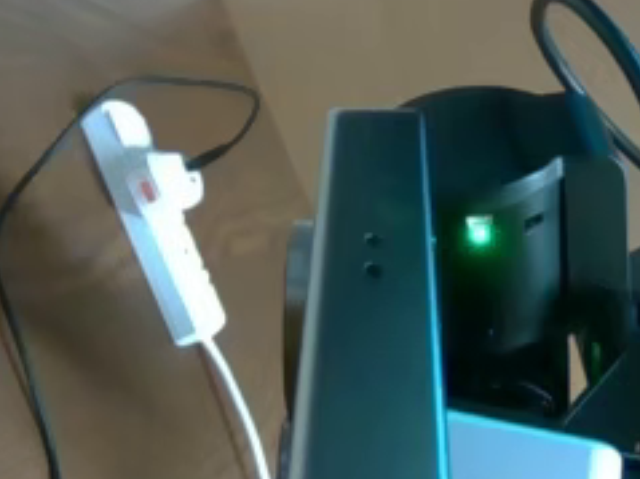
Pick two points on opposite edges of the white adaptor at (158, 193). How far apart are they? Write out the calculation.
True size ~ 20.6 cm
Opposite edges: (118, 103), (218, 330)
Size in the image = sqrt((218 - 118)**2 + (330 - 103)**2) = 248 px
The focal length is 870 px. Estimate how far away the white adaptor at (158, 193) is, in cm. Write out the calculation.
Depth = focal length * true size / size in the image = 870 * 20.6 / 248 = 72.3 cm
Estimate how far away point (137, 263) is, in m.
0.701
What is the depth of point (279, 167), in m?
1.091
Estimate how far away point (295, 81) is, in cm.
109.5
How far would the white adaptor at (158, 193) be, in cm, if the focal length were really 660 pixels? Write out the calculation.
Depth = focal length * true size / size in the image = 660 * 20.6 / 248 = 54.8 cm
